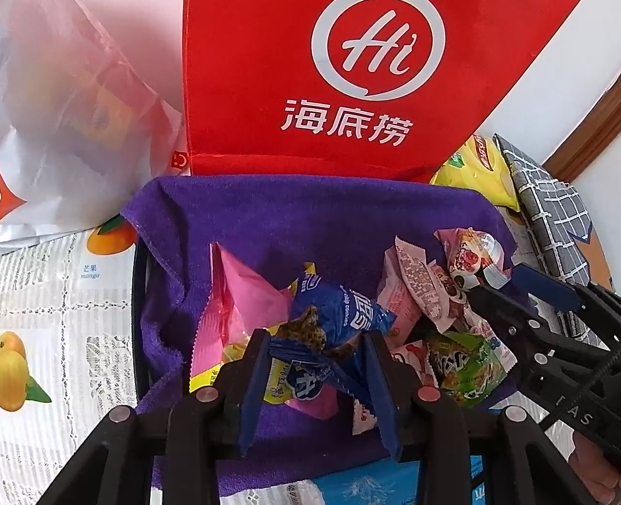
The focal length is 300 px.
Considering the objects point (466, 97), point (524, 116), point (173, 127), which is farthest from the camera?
point (524, 116)

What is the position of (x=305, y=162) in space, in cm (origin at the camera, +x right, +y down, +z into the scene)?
(-0.4, -7.1, 22.8)

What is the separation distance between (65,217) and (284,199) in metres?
0.176

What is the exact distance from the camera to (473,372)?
172mm

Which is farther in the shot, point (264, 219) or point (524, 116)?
point (524, 116)

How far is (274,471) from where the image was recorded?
5.21 inches

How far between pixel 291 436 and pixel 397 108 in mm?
234

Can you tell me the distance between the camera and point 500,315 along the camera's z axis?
136 millimetres

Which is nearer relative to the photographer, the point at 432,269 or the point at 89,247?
the point at 89,247

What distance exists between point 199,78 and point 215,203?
0.102 meters

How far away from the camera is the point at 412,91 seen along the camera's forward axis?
0.570 feet

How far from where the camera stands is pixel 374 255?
25.4 cm

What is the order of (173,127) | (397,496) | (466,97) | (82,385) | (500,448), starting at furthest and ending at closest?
(173,127) > (466,97) > (82,385) > (397,496) > (500,448)

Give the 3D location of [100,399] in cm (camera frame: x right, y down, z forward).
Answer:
(-14.4, 9.8, 14.7)

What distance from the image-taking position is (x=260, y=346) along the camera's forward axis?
0.323ft

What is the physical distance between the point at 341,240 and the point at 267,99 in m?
0.131

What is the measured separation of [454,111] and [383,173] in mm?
84

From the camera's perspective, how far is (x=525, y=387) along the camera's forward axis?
96 millimetres

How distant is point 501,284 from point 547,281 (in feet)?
0.151

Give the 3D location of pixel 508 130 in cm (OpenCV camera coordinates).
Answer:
(32.8, -20.7, 39.0)

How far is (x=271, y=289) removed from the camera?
146 millimetres

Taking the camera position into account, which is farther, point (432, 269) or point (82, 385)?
point (432, 269)

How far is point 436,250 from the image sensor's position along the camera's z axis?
0.901 ft
